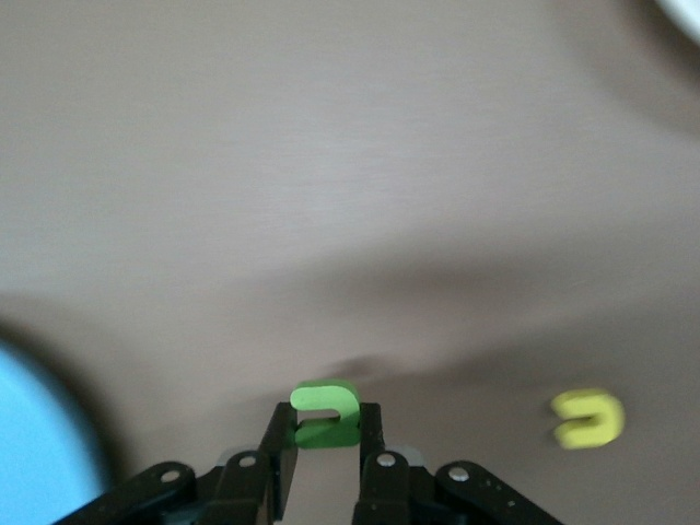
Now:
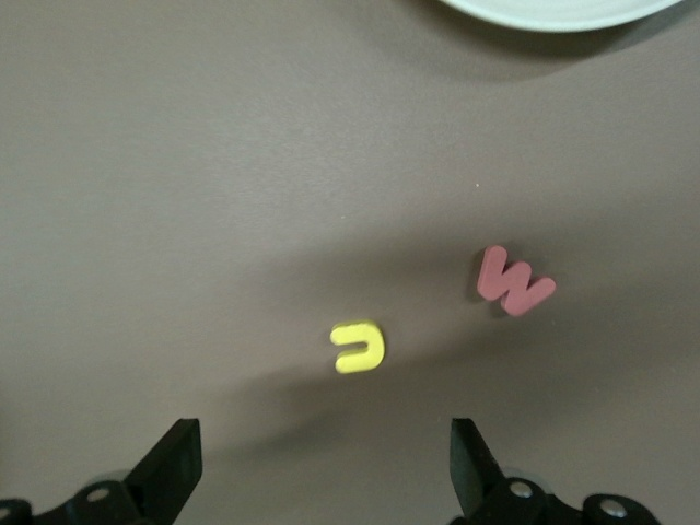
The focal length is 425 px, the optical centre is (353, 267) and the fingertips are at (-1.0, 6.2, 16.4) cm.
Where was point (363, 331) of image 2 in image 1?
[598, 403]
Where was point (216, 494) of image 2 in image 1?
out of view
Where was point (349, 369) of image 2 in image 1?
[573, 444]
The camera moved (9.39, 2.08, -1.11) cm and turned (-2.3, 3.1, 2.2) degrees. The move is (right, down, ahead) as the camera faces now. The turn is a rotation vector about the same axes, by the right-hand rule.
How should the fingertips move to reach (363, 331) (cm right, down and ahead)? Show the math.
Same point in image 1: (598, 403)
Lens distortion: small
Corrected for the turn = (598, 403) rotated by (2.3, -3.1, -2.2) degrees = (570, 372)
Parallax in x = 570 - 363 = 207 px
Pixels from centre = 570 - 353 = 217 px
Depth = (focal length × move right - pixels from centre × move ahead) / parallax = (425 × 9.39 - 217 × (-1.11)) / 207 = (3990.75 - (-240.87)) / 207 = 4231.62 / 207 = 20.4 cm
Right of the camera = (x - centre x) × depth / focal length = (363 - 353) × 20.4 / 425 = 0.5 cm
Down from the camera = (y - centre y) × depth / focal length = (331 - 267) × 20.4 / 425 = 3.1 cm
Offset = (right, down, depth) - fingertips = (0.5, 3.1, 20.4) - (-1.0, 6.2, 16.4) = (1.5, -3.1, 4.0) cm
Between the fingers? no
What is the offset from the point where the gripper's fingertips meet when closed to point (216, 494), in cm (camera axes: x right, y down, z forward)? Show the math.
Same point in image 1: out of view, so can't triangulate
Depth ≈ 22.4 cm
Right of the camera ≈ -7.3 cm
Down from the camera ≈ 12.1 cm
Offset = (right, down, depth) - fingertips = (-7.3, 12.1, 22.4) - (-1.0, 6.2, 16.4) = (-6.3, 5.9, 6.0) cm
Between the fingers? no
